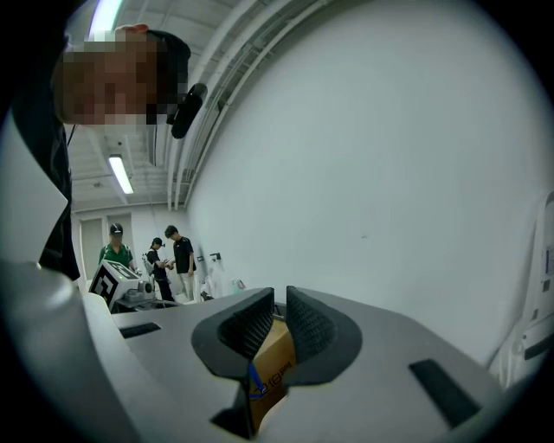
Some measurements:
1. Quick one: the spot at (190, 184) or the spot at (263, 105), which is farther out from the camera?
As for the spot at (263, 105) and the spot at (190, 184), the farther away is the spot at (190, 184).
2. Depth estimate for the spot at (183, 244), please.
Measured from the camera, the spot at (183, 244) is 2.310 m away.
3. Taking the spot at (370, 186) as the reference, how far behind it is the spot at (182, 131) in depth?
The distance from the camera to the spot at (182, 131) minus the distance to the spot at (370, 186) comes out to 0.201 m.
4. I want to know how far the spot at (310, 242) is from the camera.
The estimated depth of the spot at (310, 242) from the camera is 0.691 m.
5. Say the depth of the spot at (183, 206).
The depth of the spot at (183, 206) is 3.318 m.
